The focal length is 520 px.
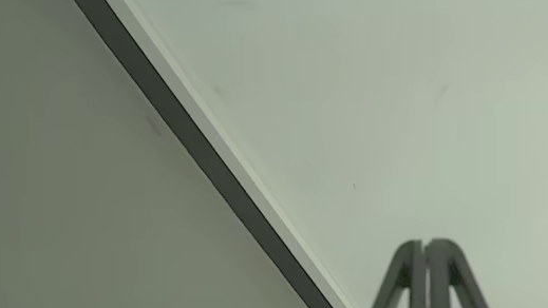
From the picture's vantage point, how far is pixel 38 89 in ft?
2.152

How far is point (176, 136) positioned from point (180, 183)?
70 millimetres

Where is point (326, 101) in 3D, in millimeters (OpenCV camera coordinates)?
(70, -68, 691)

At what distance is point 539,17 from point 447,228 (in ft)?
1.028

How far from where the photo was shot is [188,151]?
0.794 m

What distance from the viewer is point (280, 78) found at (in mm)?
699

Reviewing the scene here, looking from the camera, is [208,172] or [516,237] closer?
[516,237]

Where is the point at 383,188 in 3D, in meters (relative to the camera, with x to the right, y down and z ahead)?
(0.152, 0.047, 0.717)

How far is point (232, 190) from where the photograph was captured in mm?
797

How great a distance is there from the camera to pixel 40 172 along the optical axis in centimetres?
61.6

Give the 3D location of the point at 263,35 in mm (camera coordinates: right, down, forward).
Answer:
(-9, -145, 681)

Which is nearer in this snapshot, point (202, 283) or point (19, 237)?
point (19, 237)

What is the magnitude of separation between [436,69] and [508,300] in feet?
1.257

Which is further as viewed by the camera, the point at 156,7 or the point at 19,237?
the point at 156,7

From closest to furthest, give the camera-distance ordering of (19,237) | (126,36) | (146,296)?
(19,237) < (146,296) < (126,36)

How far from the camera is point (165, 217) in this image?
2.365 ft

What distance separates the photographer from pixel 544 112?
58.9 cm

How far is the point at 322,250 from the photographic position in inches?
31.77

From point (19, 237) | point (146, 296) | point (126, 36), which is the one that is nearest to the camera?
point (19, 237)

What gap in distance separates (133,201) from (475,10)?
0.470 meters

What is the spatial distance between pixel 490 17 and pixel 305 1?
218 mm

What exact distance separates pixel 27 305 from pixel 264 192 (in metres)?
0.335

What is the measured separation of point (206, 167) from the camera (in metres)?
0.796
